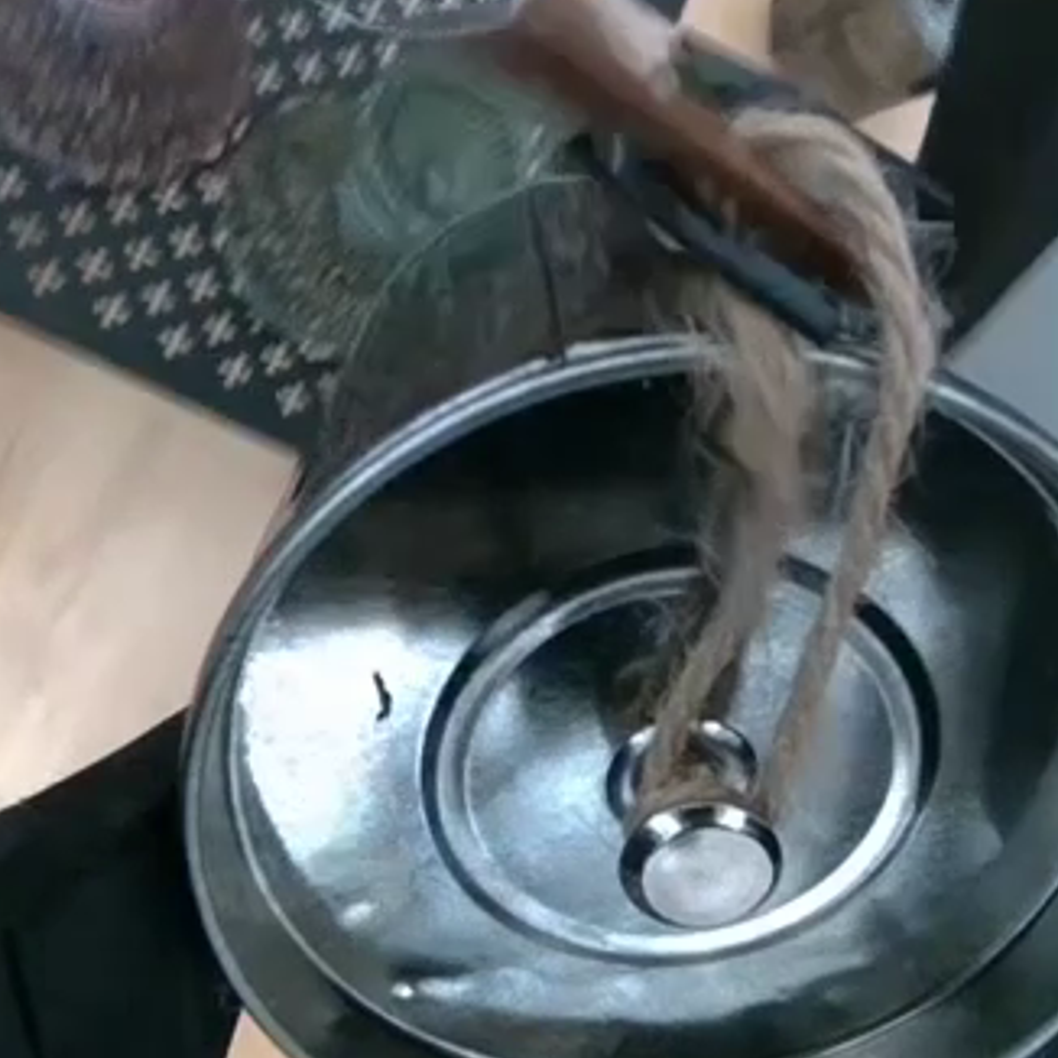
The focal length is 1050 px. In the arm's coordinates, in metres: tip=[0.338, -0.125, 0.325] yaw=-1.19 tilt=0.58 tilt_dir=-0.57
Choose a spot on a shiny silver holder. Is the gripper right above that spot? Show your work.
Shiny silver holder: pixel (660, 761)
Going straight down, the gripper lands at: (670, 729)
Error right in the image ~ -0.014 m
Error up in the image ~ 0.002 m
Image right, in the arm's axes = (cos(yaw), sin(yaw)) = (cos(-1.19), sin(-1.19)) = (0.372, -0.928)
Image up, in the arm's axes = (-sin(yaw), cos(yaw)) = (0.928, 0.372)
Move = error right * image right + error up * image up = -0.014 * (0.372, -0.928) + 0.002 * (0.928, 0.372) = (-0.003, 0.014) m
Target = tip + move = (0.338, -0.125) + (-0.003, 0.014) = (0.335, -0.111) m
Distance to move = sqrt((-0.003)**2 + 0.014**2) = 0.014 m
Lined up (within 0.02 m)? 0.014 < 0.02, so yes
